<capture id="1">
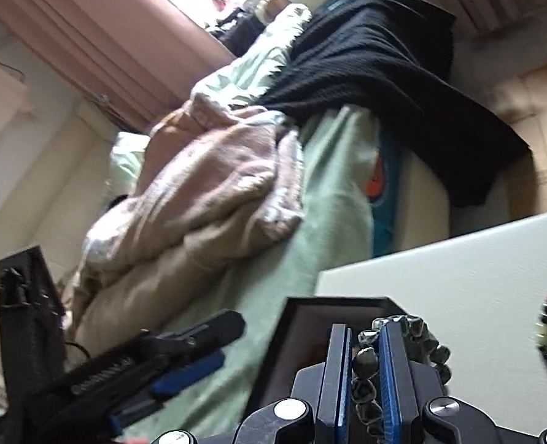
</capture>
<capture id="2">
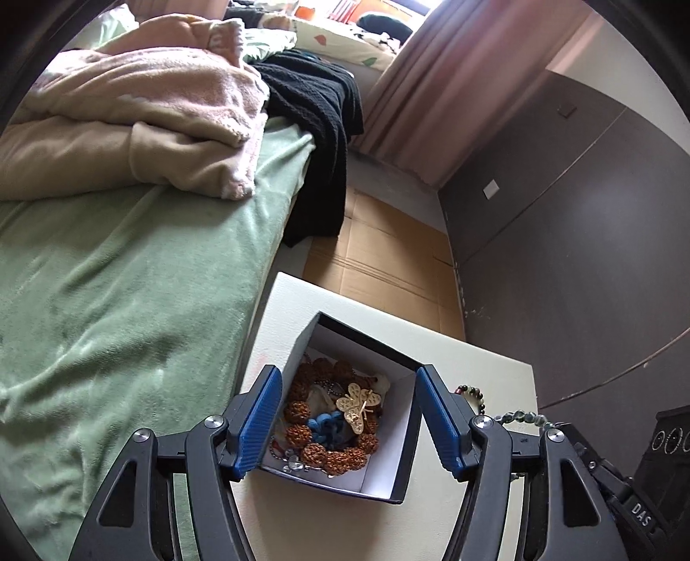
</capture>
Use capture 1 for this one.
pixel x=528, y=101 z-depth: 87.6 centimetres.
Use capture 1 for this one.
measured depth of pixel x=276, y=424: 7.1 centimetres.
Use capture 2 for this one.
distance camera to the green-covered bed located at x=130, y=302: 17.2 centimetres.
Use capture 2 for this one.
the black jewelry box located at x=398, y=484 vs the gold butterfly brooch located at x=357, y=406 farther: The gold butterfly brooch.
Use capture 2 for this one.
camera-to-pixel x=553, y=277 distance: 68.4 centimetres.
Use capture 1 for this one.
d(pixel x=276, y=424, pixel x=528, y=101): 115.2 centimetres.
